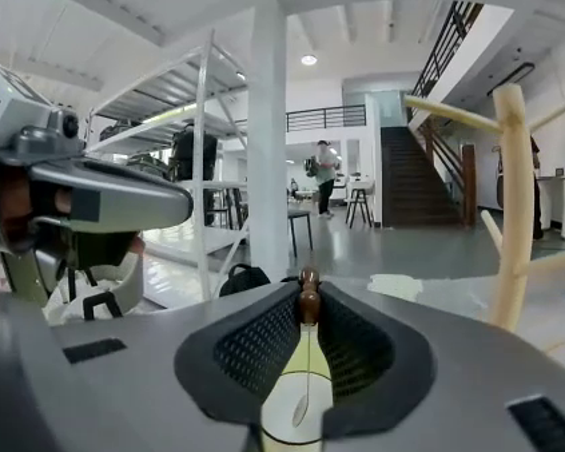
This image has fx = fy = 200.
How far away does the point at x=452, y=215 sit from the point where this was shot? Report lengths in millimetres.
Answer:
That's 2760 millimetres.
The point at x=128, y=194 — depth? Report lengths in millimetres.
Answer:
It's roughly 116 millimetres from the lens.
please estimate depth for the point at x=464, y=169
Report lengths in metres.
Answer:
Approximately 2.328 metres.
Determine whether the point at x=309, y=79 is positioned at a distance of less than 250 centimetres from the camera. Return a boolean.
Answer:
False
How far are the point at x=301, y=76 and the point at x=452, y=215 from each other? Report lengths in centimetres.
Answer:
The distance is about 629.6 centimetres.
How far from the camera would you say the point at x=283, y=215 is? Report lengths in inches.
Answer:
62.8 inches or so.
